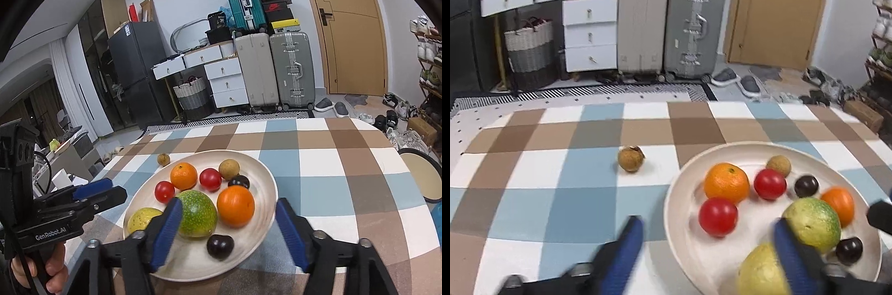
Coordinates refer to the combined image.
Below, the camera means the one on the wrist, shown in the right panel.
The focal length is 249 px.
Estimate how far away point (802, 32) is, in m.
2.029
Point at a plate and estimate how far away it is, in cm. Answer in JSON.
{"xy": [683, 246], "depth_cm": 17.4}
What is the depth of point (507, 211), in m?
0.179
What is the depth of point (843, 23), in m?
1.757
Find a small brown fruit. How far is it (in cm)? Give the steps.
Pixel: (630, 158)
Edges: (631, 146), (631, 173)
Size in the image = 173 - 146 = 27 px
Physical size ≈ 2.8 cm
Depth = focal length × physical size / size in the image = 249 × 2.8 / 27 = 25.8 cm
